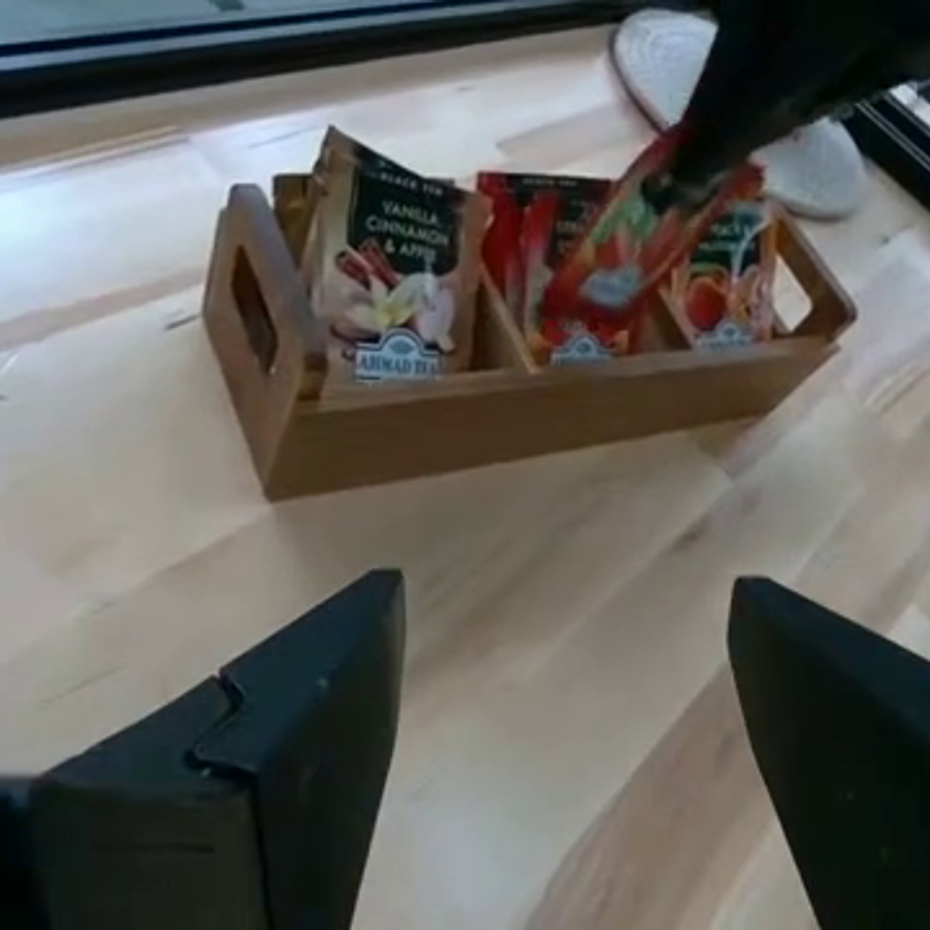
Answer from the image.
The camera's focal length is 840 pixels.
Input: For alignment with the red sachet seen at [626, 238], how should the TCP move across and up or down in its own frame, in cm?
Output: Right: 3.0 cm, then up: 3.2 cm.
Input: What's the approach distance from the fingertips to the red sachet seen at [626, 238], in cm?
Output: 21.1 cm.
